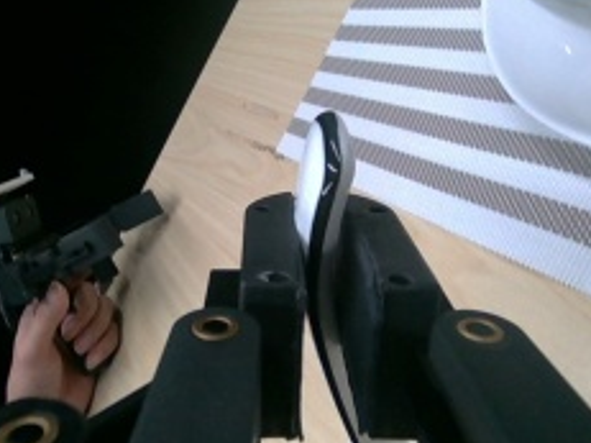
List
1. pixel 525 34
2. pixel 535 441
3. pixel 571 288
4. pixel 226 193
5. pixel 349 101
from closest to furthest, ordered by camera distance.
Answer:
pixel 535 441 → pixel 571 288 → pixel 525 34 → pixel 349 101 → pixel 226 193

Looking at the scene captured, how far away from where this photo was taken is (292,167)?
1.136 ft

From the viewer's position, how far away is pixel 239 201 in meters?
0.384

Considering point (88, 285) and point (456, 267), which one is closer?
point (456, 267)

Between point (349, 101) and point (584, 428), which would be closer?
point (584, 428)

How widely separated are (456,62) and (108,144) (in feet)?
2.994

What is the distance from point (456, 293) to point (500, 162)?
56mm

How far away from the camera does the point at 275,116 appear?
38.8 centimetres

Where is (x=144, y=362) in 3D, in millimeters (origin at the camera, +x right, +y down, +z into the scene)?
(-111, 103, 406)

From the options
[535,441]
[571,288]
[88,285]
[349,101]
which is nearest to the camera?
[535,441]

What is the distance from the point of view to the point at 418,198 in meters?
0.260

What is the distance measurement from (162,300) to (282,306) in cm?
36.0

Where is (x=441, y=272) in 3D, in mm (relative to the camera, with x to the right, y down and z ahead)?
(60, 21, 237)

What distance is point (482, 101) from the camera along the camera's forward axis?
0.827 ft

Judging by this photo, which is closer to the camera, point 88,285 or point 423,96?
point 423,96

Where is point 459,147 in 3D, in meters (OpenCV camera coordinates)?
(0.073, -0.033, 0.253)

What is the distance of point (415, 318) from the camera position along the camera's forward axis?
0.238ft

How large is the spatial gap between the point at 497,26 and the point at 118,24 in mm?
927

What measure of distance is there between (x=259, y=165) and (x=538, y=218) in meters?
0.206

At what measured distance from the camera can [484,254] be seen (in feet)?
0.738

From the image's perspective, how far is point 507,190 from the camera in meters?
0.226

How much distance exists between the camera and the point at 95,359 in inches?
16.95

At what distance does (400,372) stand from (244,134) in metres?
0.352
